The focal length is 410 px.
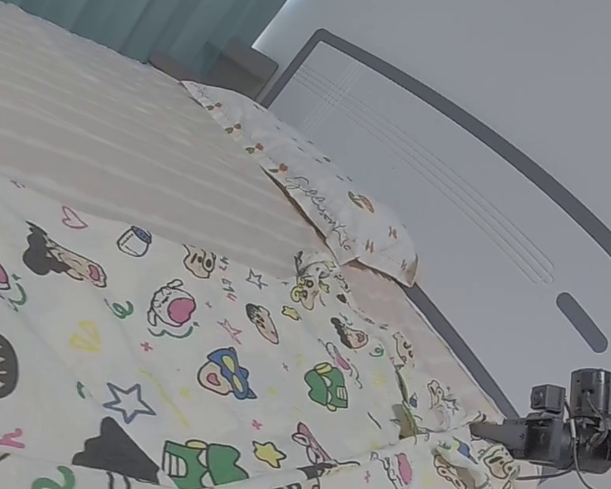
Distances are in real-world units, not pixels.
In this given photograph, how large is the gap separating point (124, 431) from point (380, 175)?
116.5 centimetres

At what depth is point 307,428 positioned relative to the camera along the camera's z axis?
0.277m

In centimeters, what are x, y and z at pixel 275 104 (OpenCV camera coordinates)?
(-9.3, -51.7, 152.3)

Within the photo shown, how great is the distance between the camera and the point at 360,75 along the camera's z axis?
54.31 inches

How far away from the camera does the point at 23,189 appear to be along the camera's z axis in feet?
0.750

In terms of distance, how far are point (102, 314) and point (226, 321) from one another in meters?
0.122

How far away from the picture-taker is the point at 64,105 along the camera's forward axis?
45.2cm

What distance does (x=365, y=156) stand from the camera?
128.2 centimetres

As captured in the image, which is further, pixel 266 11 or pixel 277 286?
pixel 266 11

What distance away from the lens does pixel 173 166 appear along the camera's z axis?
540 millimetres

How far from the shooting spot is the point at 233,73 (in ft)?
5.318

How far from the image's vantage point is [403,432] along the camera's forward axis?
0.401m

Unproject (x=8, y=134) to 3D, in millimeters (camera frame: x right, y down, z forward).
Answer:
(-254, -112, 299)

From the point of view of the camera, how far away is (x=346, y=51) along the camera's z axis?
144.0cm

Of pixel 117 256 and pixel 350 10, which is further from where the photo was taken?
pixel 350 10

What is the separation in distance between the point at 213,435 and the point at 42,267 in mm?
139

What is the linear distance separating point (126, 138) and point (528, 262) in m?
0.903

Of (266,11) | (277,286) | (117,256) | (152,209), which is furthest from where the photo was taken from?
(266,11)

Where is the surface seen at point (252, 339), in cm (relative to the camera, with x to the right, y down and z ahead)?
(-4.0, 7.5, 31.8)

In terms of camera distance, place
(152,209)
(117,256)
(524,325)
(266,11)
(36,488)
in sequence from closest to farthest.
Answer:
(36,488) → (117,256) → (152,209) → (524,325) → (266,11)

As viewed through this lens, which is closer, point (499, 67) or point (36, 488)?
point (36, 488)

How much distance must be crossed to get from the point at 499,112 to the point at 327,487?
1153mm

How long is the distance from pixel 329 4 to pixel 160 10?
0.638 m
